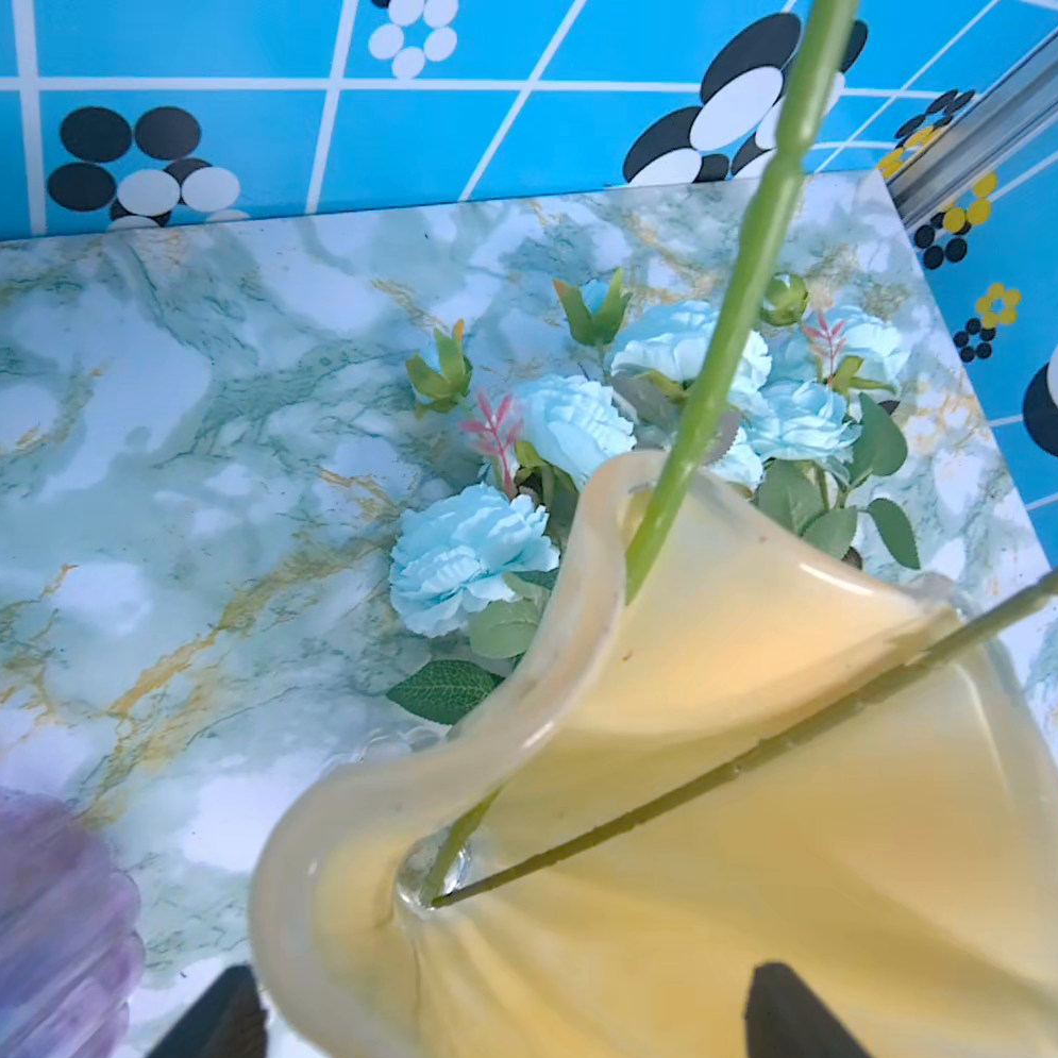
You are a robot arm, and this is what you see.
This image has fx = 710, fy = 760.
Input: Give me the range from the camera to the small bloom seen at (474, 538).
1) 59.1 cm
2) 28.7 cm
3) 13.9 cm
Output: 2)
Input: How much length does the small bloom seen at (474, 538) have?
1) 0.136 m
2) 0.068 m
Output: 2)
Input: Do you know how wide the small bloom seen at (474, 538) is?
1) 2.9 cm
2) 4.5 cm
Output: 2)
